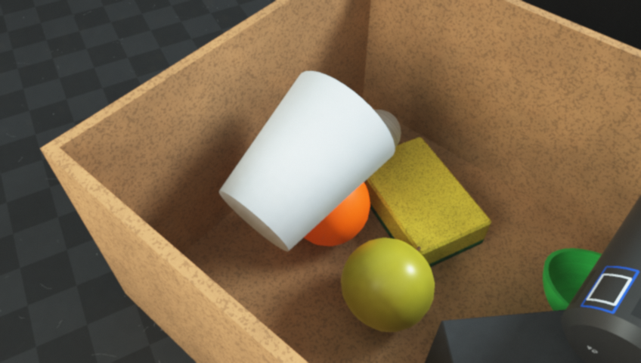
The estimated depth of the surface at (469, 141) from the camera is 0.498 m.
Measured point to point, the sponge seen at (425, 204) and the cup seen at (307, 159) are 0.144 m apart.
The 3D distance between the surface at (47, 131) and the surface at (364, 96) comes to 0.318 m.
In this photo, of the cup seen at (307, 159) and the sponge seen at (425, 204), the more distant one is the sponge.
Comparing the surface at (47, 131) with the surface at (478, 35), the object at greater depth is the surface at (47, 131).
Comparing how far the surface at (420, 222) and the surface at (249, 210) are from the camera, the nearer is the surface at (249, 210).
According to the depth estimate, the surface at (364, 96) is 0.559 m from the camera.
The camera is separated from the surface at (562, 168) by 0.445 m.
